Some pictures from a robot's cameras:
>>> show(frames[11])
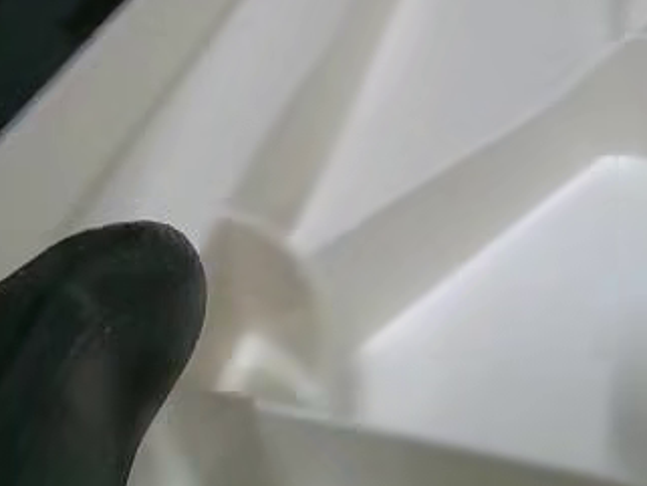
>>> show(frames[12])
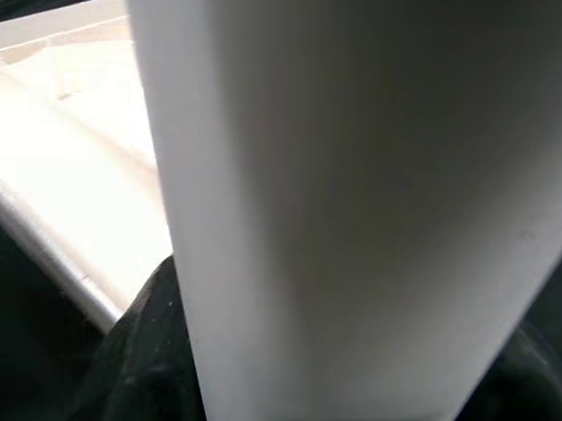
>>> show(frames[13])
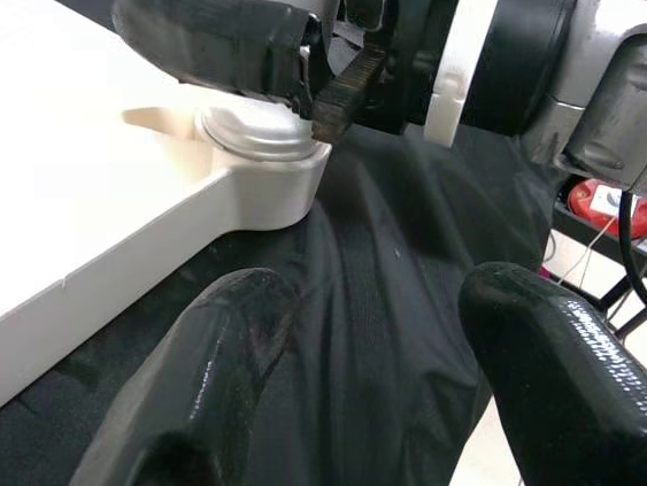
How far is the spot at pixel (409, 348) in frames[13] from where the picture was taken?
Around 160 mm.

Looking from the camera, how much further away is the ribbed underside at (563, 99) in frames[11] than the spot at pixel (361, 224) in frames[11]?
Around 28 mm.

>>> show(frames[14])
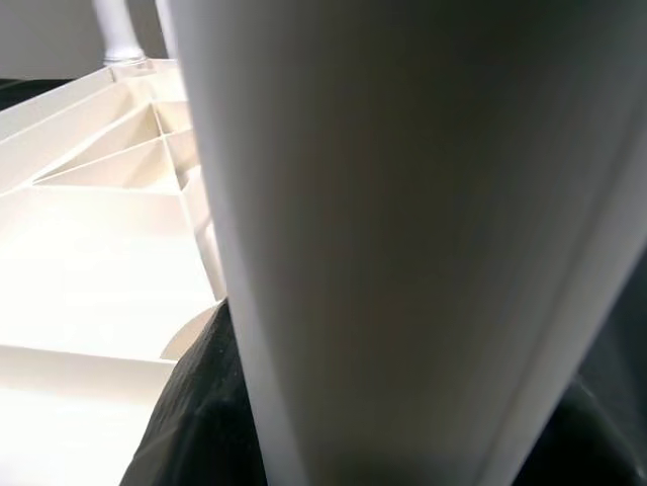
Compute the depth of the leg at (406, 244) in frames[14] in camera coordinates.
Around 49 mm.

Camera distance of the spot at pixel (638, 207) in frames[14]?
Around 52 mm.

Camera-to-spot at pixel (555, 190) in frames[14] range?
Around 46 mm.

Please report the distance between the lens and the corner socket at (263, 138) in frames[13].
Around 159 mm.

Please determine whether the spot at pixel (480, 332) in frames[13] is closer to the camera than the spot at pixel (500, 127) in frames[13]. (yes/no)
Yes.

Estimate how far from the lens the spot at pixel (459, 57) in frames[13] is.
Around 117 mm.

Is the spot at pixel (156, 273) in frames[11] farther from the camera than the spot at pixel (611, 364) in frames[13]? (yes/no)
Yes.

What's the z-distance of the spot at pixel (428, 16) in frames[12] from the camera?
Around 38 mm.

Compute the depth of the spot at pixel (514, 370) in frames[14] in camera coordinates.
Around 58 mm.

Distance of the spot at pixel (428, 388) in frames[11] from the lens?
Around 132 mm.

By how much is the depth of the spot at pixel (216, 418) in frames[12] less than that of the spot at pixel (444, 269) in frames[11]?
84 mm.

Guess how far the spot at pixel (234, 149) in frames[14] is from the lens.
Around 49 mm.

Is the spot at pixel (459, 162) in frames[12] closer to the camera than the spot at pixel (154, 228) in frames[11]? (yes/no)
Yes.

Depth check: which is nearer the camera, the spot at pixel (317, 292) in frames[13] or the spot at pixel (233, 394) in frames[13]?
The spot at pixel (233, 394) in frames[13].

